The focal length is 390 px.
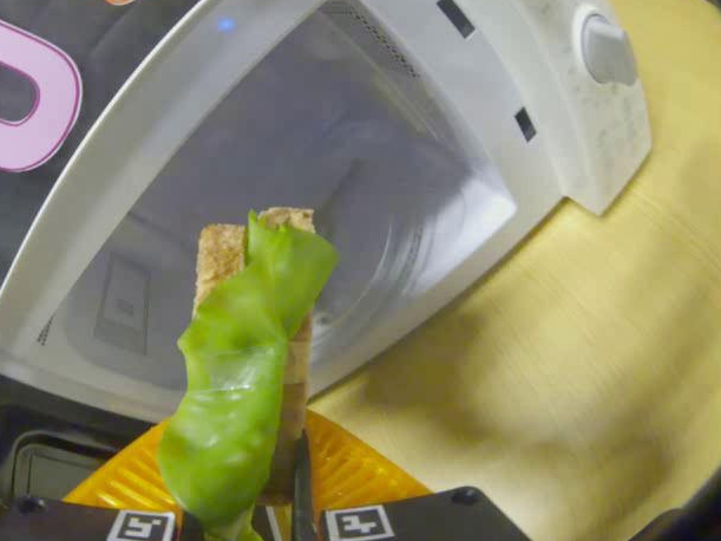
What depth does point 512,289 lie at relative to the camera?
0.881 feet

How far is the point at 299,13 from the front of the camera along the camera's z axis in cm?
10.3

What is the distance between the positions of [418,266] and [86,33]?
0.508 meters

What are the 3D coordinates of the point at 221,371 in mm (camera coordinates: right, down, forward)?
(-37, 33, 97)

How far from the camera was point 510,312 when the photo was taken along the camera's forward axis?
262 mm

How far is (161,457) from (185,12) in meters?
0.537

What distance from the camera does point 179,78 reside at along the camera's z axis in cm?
9.9

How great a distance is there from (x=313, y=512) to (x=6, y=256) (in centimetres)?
74.6

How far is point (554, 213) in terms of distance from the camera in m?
0.273

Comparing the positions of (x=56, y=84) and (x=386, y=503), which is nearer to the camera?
(x=386, y=503)

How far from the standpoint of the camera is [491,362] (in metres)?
0.252

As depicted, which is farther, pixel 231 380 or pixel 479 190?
pixel 479 190

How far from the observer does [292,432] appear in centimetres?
11.2

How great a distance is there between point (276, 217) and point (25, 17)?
521 millimetres

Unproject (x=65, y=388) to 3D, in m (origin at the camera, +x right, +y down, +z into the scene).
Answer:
(-0.164, 0.084, 0.162)

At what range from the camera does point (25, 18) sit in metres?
0.233

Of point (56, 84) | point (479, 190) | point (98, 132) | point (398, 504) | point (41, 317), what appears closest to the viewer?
point (398, 504)
